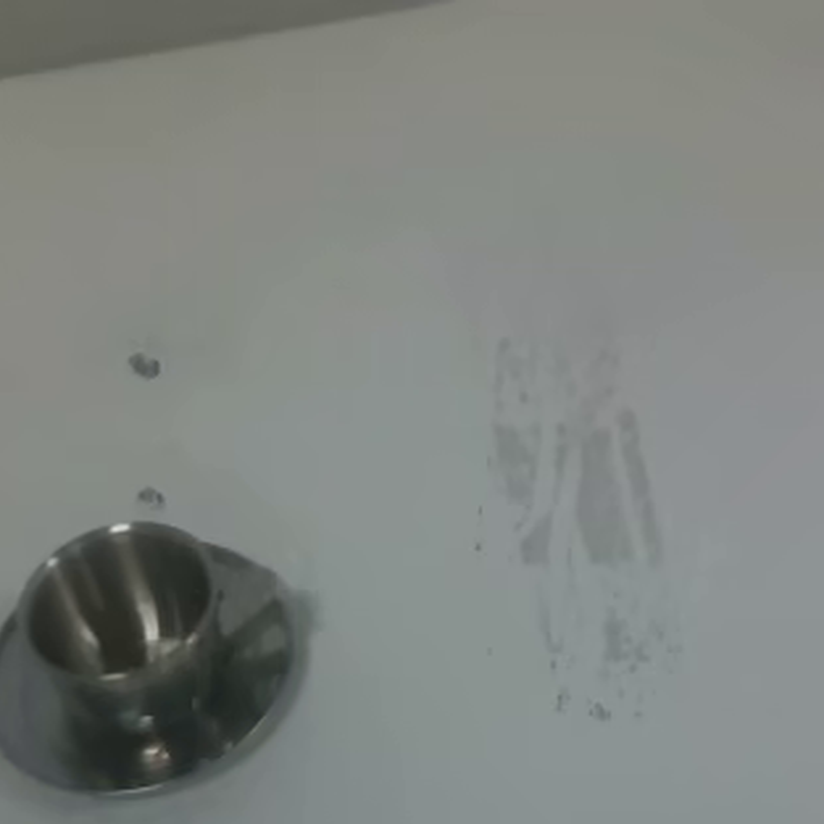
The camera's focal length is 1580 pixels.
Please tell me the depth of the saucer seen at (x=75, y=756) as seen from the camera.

Its depth is about 44.8 centimeters.

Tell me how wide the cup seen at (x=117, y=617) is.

roughly 5.5 centimeters

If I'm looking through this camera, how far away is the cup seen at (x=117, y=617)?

Close to 46.0 centimeters.

